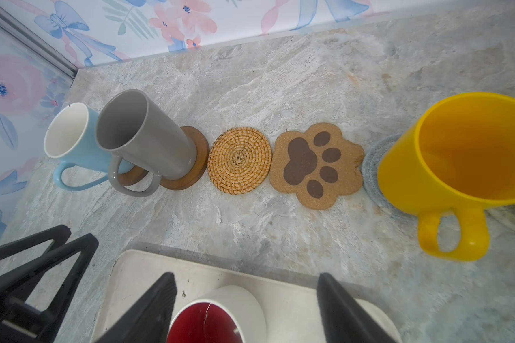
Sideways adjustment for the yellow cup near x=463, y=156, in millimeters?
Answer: Probably 224 mm right.
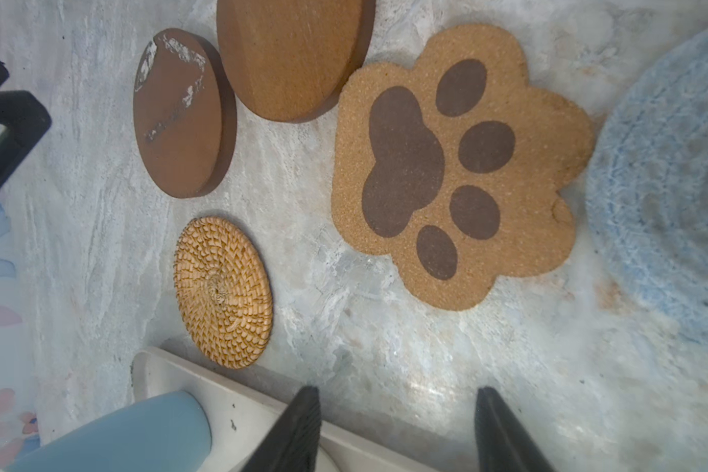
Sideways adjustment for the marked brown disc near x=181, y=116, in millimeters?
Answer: Probably 147 mm left.
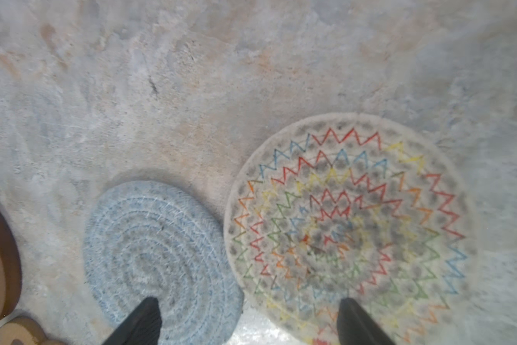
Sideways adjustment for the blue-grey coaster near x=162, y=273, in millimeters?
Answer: Probably 48 mm left.
